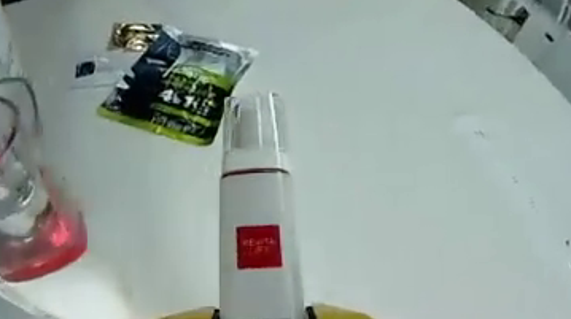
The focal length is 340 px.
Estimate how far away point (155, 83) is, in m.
0.32
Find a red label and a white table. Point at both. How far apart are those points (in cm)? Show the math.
Red label: at (258, 257), depth ≈ 10.8 cm
White table: at (431, 145), depth ≈ 34.7 cm
Gap across the image ≈ 19.3 cm
Depth gap = 34.7 - 10.8 = 23.9 cm
Total distance = √(gap across the image² + depth gap²) = √(19.3² + 23.9²) = 30.7 cm
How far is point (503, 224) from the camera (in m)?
0.29
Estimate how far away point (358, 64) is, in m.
0.42
